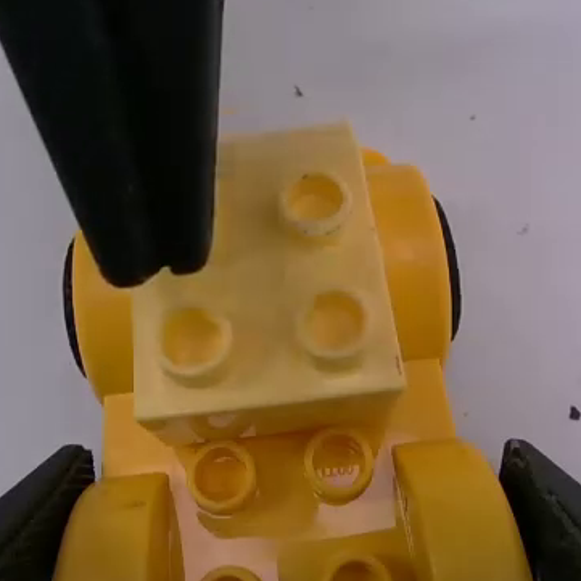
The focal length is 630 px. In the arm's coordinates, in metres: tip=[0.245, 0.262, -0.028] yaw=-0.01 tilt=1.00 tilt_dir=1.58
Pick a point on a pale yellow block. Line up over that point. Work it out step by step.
Pale yellow block: pixel (256, 317)
Spot straight below the gripper: (294, 481)
Error right in the picture ≈ -0.003 m
Error up in the picture ≈ 0.014 m
Picture right, in the arm's axes = (cos(yaw), sin(yaw)) = (cos(-0.01), sin(-0.01)) = (1.000, -0.010)
Picture up, in the arm's axes = (-sin(yaw), cos(yaw)) = (0.010, 1.000)
Move = error right * picture right + error up * picture up = -0.003 * (1.000, -0.010) + 0.014 * (0.010, 1.000) = (-0.003, 0.014) m
Goal = tip + move = (0.245, 0.262) + (-0.003, 0.014) = (0.242, 0.276) m
Distance to move = sqrt((-0.003)^2 + 0.014^2) = 0.014 m
Lined up to begin with (within 0.02 m)? 0.014 < 0.02, so yes
